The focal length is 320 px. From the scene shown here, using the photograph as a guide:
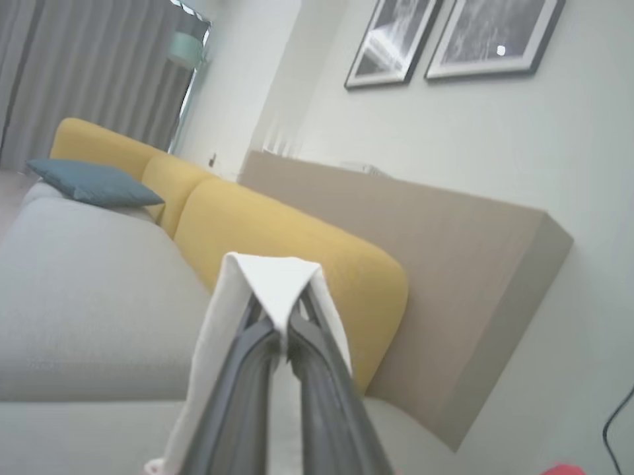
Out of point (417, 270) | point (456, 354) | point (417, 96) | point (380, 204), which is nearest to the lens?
point (456, 354)

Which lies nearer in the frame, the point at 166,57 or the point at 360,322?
the point at 360,322

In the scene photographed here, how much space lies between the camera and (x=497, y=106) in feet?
3.831

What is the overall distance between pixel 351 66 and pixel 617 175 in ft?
4.337

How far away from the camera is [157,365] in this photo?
55.7 centimetres

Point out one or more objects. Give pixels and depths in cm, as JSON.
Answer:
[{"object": "blue cushion", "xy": [92, 185], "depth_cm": 137.8}]

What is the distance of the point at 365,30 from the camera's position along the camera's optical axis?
1.806m

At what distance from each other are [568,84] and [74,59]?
11.871 ft

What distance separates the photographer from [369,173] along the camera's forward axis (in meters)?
1.188

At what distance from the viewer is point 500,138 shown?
113.4 centimetres

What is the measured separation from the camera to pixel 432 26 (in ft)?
4.823

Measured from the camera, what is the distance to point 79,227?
0.966m

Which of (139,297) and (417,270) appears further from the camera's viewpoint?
(417,270)

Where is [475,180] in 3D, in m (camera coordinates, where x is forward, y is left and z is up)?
(1.154, -0.532, 0.192)

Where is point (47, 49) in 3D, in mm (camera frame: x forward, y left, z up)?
(2588, 2376, 1690)

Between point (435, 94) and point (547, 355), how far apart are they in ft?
3.352

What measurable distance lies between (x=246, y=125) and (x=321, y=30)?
27.97 inches

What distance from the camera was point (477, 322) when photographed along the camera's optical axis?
2.525 ft
